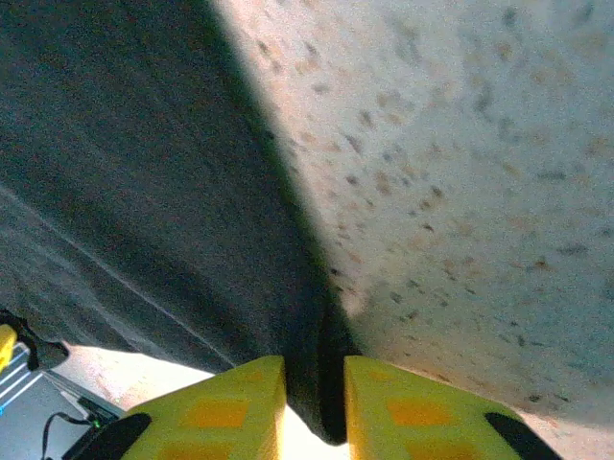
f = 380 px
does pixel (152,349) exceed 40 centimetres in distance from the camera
no
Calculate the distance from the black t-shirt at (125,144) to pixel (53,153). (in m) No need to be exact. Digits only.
0.04
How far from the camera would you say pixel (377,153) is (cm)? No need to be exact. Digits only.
6
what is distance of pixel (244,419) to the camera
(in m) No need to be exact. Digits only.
0.06
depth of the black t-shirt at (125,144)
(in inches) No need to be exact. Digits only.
4
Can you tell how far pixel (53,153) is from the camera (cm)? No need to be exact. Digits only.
12
